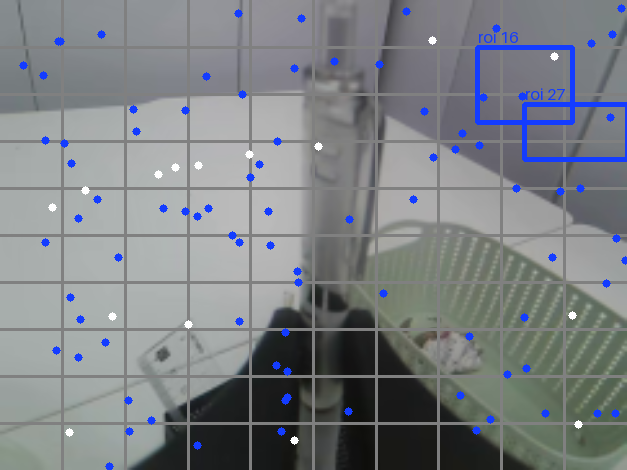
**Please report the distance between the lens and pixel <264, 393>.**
8.1 centimeters

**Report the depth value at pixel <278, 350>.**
9.6 centimeters

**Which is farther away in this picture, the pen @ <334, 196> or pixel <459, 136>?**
pixel <459, 136>

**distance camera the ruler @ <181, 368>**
21.5 centimeters

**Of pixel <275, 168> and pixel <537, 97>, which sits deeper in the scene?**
pixel <537, 97>

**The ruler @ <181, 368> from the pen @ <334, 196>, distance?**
15.8 centimeters

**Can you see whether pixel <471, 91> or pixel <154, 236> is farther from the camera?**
pixel <471, 91>

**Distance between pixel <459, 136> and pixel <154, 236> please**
79.2 centimeters

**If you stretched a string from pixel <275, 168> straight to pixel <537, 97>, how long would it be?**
53.0 centimeters

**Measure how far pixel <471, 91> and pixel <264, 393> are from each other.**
106.0 centimeters

